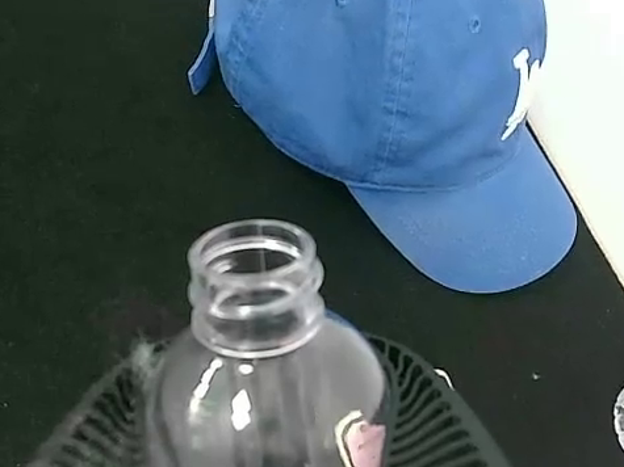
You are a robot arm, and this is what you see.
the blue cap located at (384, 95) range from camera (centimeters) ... 28.3
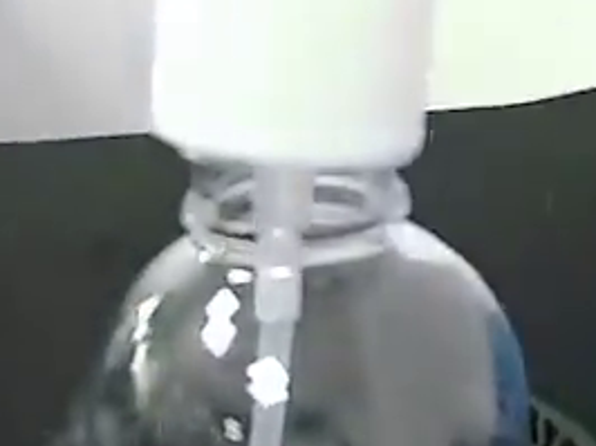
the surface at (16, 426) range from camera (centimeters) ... 21.0
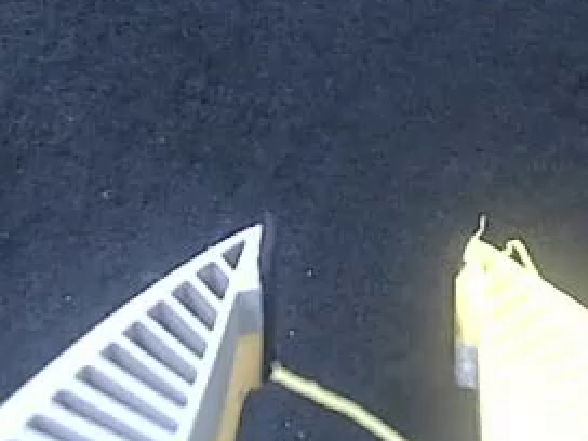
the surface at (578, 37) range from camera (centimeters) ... 23.6
